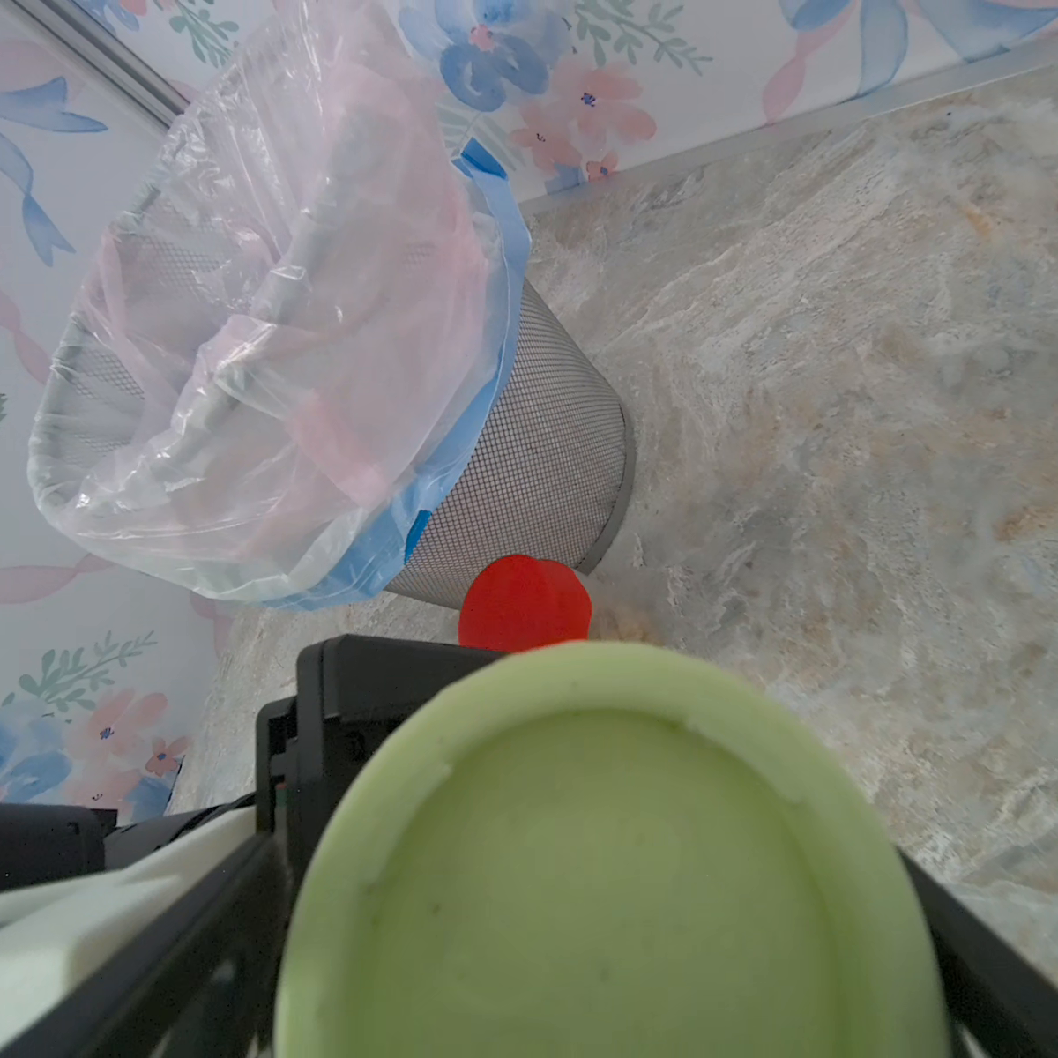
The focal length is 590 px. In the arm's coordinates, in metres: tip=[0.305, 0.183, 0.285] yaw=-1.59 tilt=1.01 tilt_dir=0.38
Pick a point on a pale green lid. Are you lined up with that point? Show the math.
Pale green lid: pixel (608, 938)
Spot straight below the gripper: (859, 840)
Gap right in the image ~ 0.011 m (measured in the arm's xy plane; from this camera angle, the point appears left of the landing spot)
Gap up in the image ~ -0.007 m
Image right, in the arm's axes = (cos(yaw), sin(yaw)) = (cos(-1.59), sin(-1.59)) = (-0.019, -1.000)
Image up, in the arm's axes = (-sin(yaw), cos(yaw)) = (1.000, -0.019)
Move = gap right * image right + gap up * image up = 0.011 * (-0.019, -1.000) + (-0.007) * (1.000, -0.019) = (-0.007, -0.011) m
Goal = tip + move = (0.305, 0.183) + (-0.007, -0.011) = (0.298, 0.172) m
Distance to move = sqrt((-0.007)**2 + (-0.011)**2) = 0.013 m
Lined up (within 0.02 m)? 0.013 < 0.02, so yes
